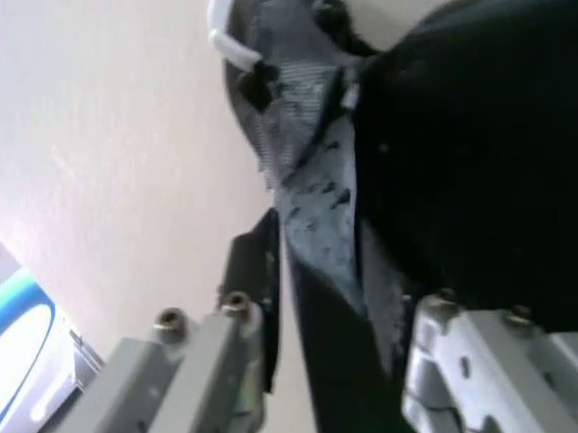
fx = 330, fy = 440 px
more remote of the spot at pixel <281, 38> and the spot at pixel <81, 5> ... the spot at pixel <81, 5>
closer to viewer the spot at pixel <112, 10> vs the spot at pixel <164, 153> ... the spot at pixel <112, 10>
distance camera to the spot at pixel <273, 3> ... 0.124m
